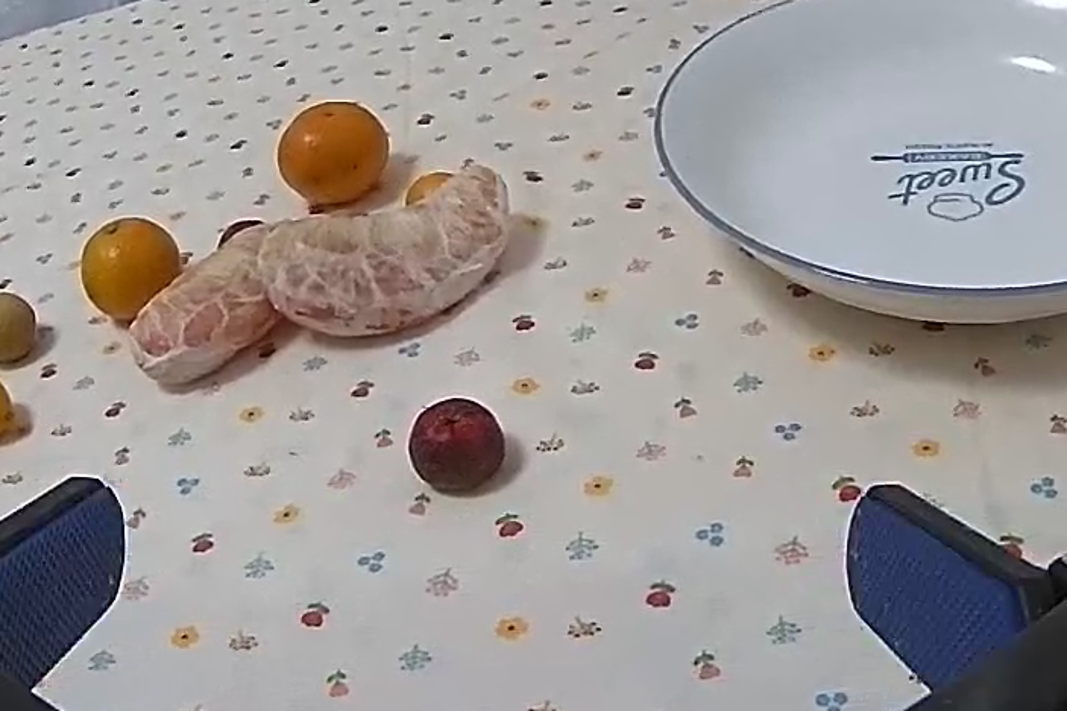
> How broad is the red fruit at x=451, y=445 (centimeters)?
About 3 cm
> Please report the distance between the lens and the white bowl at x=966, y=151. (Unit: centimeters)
About 39 cm
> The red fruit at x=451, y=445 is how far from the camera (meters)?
About 0.31 m
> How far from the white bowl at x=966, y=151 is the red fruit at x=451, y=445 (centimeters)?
About 22 cm
